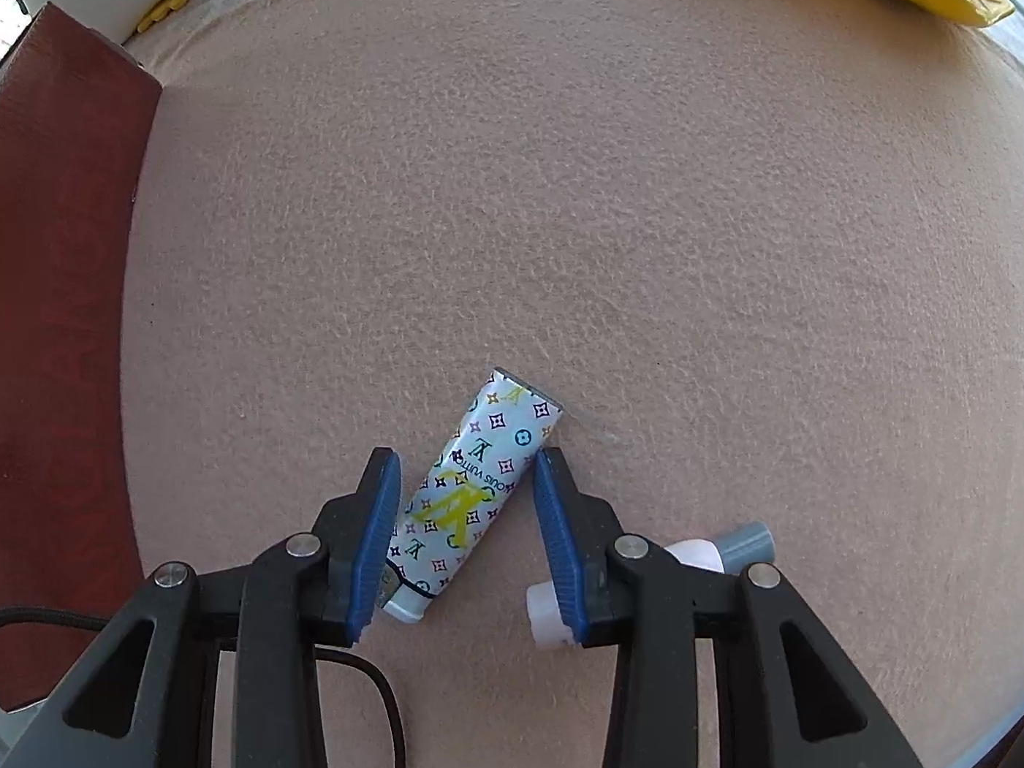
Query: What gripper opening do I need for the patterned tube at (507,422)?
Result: 0.022 m
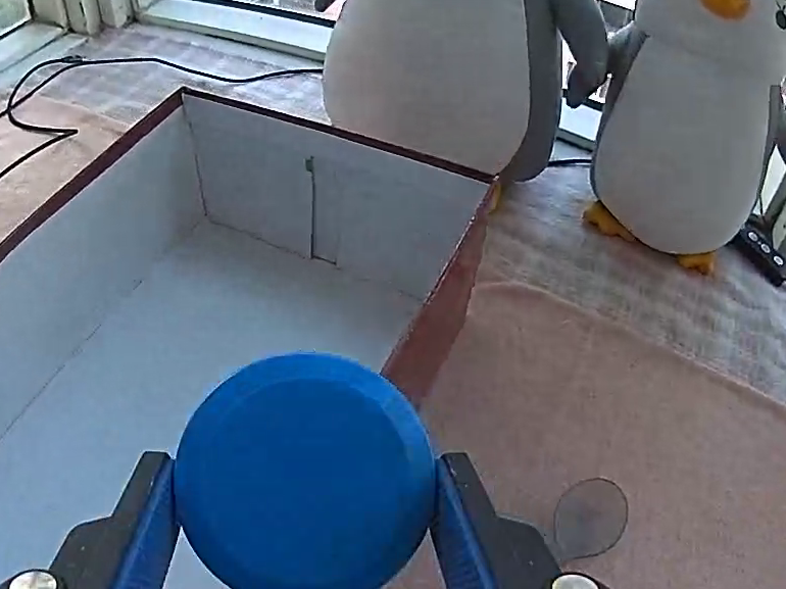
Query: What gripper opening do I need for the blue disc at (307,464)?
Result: 0.047 m
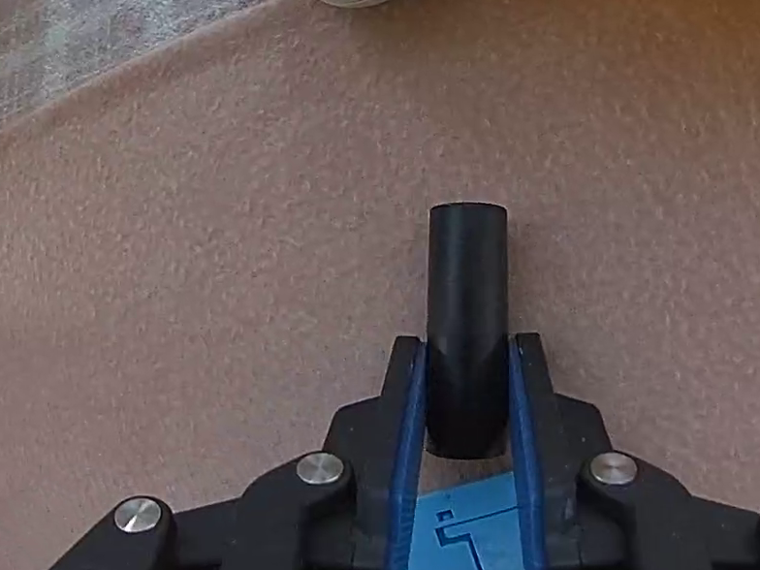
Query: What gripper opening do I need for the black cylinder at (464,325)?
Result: 0.016 m
